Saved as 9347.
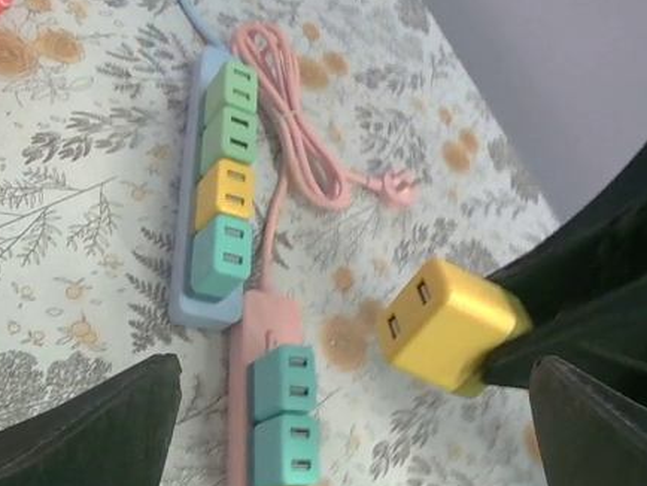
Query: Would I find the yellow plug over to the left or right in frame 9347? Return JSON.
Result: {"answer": "right"}
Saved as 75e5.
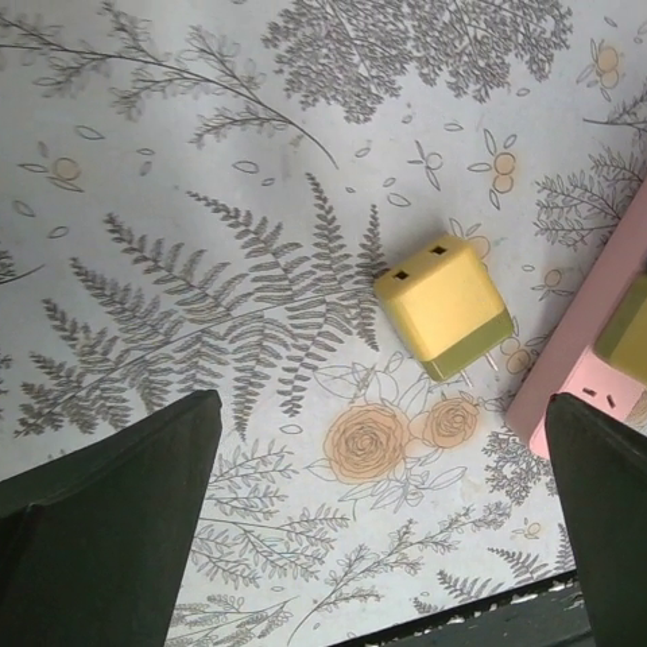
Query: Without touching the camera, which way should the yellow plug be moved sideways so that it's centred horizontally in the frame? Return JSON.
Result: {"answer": "left"}
